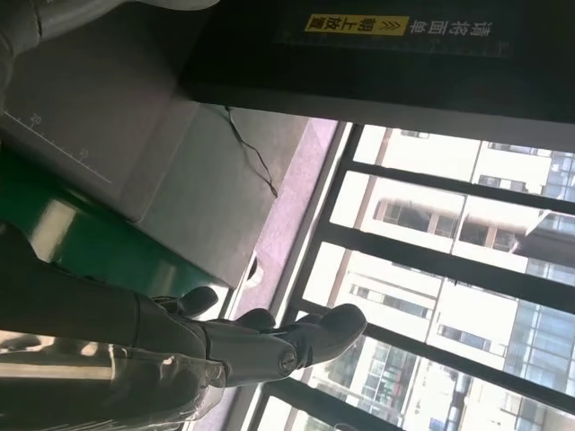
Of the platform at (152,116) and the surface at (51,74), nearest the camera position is the surface at (51,74).
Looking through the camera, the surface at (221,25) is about 0.38 metres away.
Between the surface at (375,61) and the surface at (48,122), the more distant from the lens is the surface at (375,61).
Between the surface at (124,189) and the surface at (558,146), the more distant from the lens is the surface at (124,189).
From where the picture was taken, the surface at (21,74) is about 0.24 metres away.
